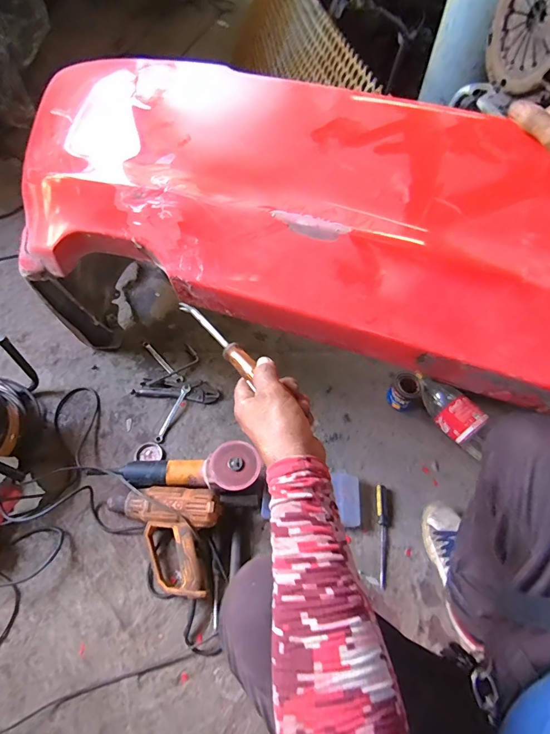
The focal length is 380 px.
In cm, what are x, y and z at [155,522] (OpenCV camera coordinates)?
(-23.9, 31.0, 76.7)

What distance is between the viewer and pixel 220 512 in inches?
31.44

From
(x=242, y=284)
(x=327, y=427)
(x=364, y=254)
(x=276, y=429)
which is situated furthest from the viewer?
(x=327, y=427)

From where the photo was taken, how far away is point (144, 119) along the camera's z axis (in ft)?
1.658

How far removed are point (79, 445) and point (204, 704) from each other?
57.2 centimetres

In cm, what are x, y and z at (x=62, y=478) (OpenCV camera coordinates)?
(-47.0, 24.6, 84.6)

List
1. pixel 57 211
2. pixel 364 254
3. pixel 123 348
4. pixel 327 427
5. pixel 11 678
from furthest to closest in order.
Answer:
pixel 123 348 > pixel 327 427 > pixel 11 678 > pixel 57 211 > pixel 364 254

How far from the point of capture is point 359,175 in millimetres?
448

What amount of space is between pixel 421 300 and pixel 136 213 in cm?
38.0

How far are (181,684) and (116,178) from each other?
0.823 m

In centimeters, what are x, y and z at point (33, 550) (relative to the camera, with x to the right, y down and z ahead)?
(-48.0, 36.4, 76.1)

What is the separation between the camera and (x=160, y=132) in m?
0.499

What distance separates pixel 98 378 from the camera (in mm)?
1004

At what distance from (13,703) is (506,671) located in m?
0.756

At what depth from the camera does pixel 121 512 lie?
793 millimetres

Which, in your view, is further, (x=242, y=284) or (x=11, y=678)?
(x=11, y=678)

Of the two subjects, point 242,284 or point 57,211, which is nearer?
point 242,284

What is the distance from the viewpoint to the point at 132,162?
19.75 inches

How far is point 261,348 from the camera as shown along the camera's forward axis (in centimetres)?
101.9

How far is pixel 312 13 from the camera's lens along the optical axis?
113.8 centimetres

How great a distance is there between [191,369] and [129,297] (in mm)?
382

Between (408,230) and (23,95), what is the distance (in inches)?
83.51

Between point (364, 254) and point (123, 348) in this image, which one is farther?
point (123, 348)
